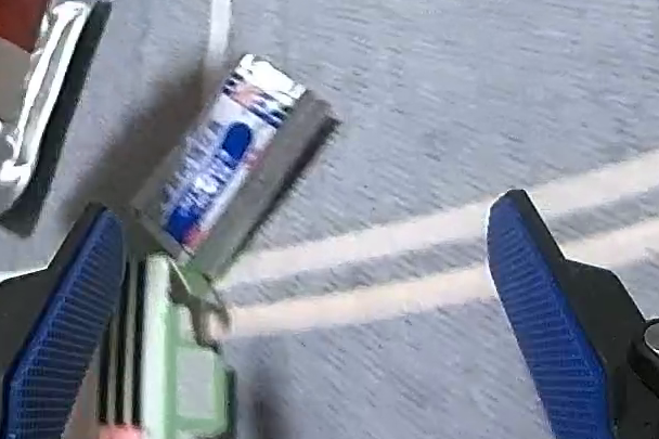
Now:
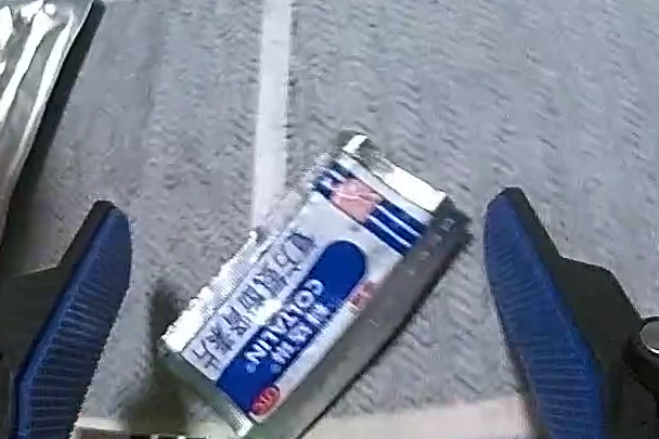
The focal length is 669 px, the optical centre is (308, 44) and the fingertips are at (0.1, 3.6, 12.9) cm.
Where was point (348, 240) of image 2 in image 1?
[241, 121]
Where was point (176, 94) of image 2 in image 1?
[157, 53]
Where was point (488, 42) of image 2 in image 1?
out of view
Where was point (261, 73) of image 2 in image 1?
[211, 30]
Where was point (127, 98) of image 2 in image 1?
[127, 60]
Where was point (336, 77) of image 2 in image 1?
[257, 25]
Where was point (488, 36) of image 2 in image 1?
out of view
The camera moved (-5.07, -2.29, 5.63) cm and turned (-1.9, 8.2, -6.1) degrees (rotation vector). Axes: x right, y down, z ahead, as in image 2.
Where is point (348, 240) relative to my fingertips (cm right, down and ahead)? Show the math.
Same point in image 1: (241, 121)
Lens distortion: small
With the camera's turn undone = (241, 121) rotated by (1.9, -8.2, 6.1) degrees = (136, 87)
Disparity in x = 136 - 348 = -212 px
Pixels from centre = 136 - 308 = -172 px
Depth = (focal length × move right - pixels from centre × move ahead) / disparity = (669 × (-5.07) - (-172) × 5.63) / (-212) = (-3391.83 - (-968.36)) / (-212) = -2423.47 / (-212) = 11.4 cm
Right of the camera = (x - centre x) × depth / focal length = (348 - 308) × 11.4 / 669 = 0.7 cm
Down from the camera = (y - centre y) × depth / focal length = (240 - 44) × 11.4 / 669 = 3.3 cm
From the fingertips = (right, down, depth) - fingertips = (0.7, 3.3, 11.4) - (0.1, 3.6, 12.9) = (0.6, -0.3, -1.5) cm
Between the fingers? yes
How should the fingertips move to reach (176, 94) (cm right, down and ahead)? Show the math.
Same point in image 1: (157, 53)
Lens distortion: small
With the camera's turn undone = (157, 53) rotated by (1.9, -8.2, 6.1) degrees = (53, 9)
Disparity in x = 53 - 176 = -123 px
Pixels from centre = 53 - 308 = -255 px
Depth = (focal length × move right - pixels from centre × move ahead) / disparity = (669 × (-5.07) - (-255) × 5.63) / (-123) = (-3391.83 - (-1435.65)) / (-123) = -1956.18 / (-123) = 15.9 cm
Right of the camera = (x - centre x) × depth / focal length = (176 - 308) × 15.9 / 669 = -3.1 cm
Down from the camera = (y - centre y) × depth / focal length = (94 - 44) × 15.9 / 669 = 1.2 cm
From the fingertips = (right, down, depth) - fingertips = (-3.1, 1.2, 15.9) - (0.1, 3.6, 12.9) = (-3.2, -2.4, 3.0) cm
Between the fingers? no
